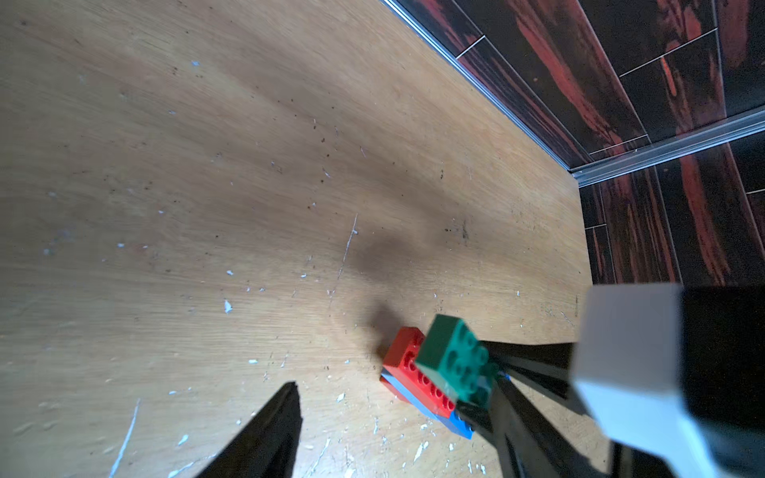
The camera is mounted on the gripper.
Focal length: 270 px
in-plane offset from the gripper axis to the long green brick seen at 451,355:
Right by 34 mm, down by 34 mm.
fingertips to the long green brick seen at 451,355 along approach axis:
46 mm.
